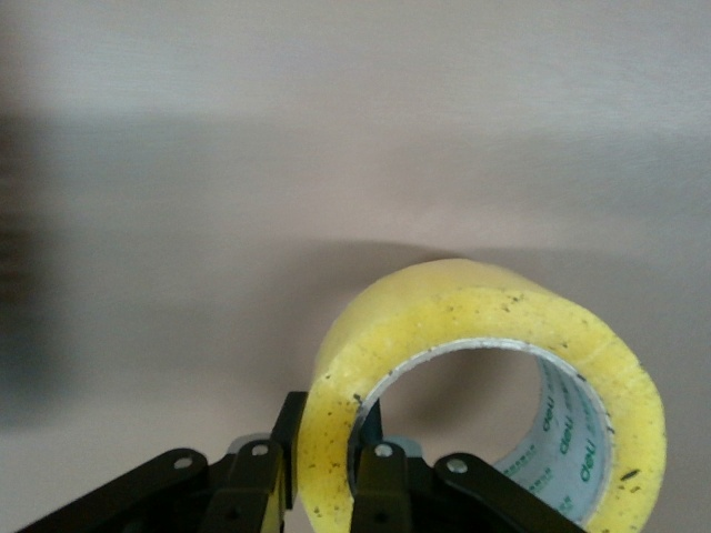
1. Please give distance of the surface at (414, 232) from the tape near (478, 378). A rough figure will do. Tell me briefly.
The surface at (414, 232) and the tape near (478, 378) are 3 inches apart.
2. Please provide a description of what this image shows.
A black gripper grasps the side of a yellowish roll of tape above a plain, pale surface, with a blurred dark brown object at the left edge.
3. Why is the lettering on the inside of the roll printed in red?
The lettering on the inside of the roll is green, not red.
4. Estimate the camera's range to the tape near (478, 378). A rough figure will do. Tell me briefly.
Measured from the camera, the tape near (478, 378) is 9 inches away.
